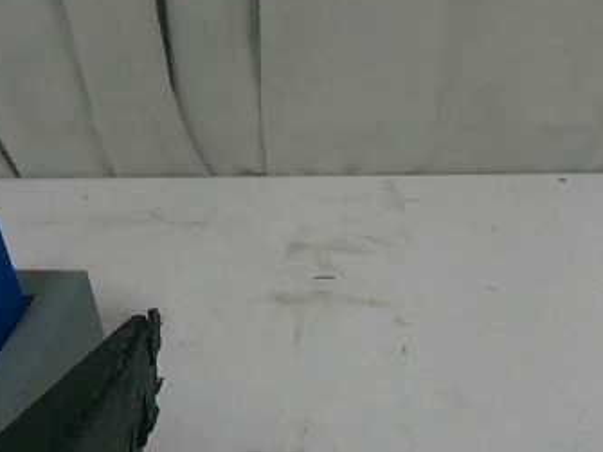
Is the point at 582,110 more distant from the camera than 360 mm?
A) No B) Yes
B
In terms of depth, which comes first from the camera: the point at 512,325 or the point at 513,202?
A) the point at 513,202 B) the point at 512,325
B
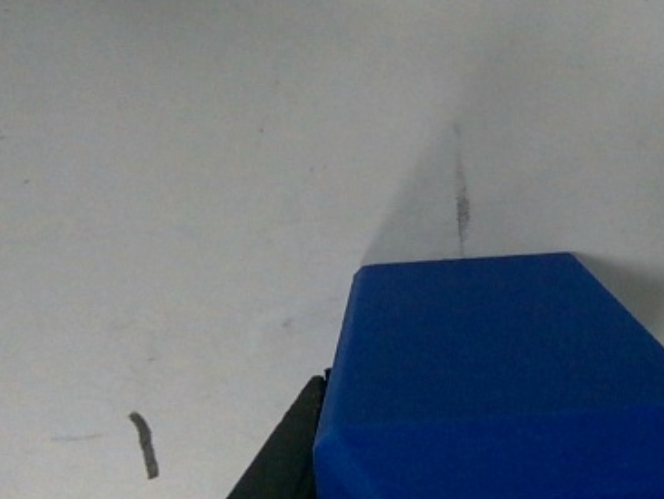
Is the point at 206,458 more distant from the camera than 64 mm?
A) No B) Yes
B
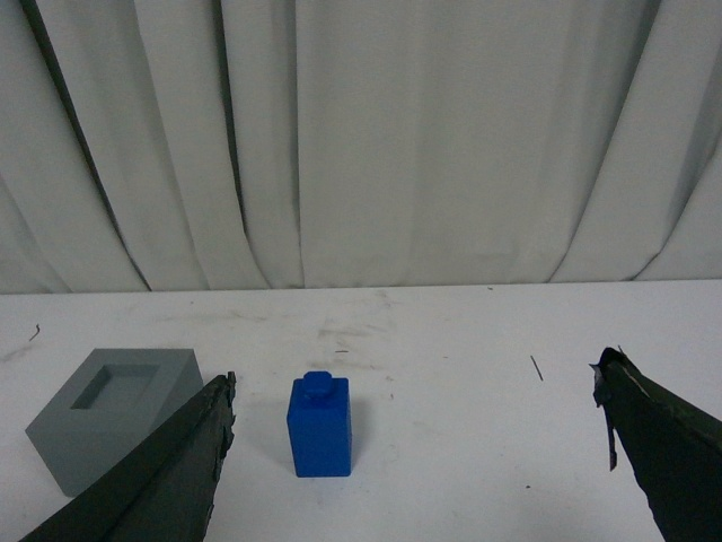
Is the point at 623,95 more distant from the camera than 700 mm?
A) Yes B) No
B
